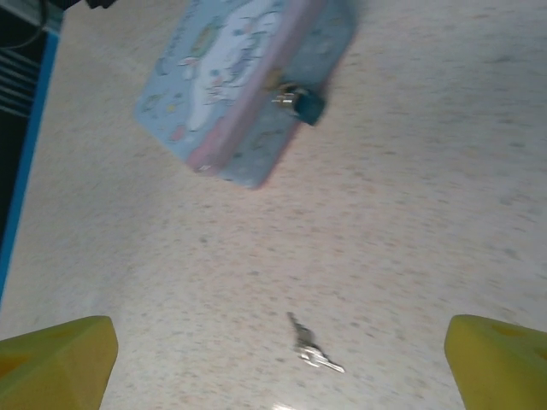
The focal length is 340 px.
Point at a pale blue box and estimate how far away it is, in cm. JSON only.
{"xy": [232, 85], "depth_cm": 24.8}
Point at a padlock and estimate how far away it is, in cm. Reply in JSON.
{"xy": [301, 104], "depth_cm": 26.5}
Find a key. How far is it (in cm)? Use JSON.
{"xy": [315, 350], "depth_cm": 25.6}
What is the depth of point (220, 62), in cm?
26.0
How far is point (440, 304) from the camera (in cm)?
21.6
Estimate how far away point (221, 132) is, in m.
0.245
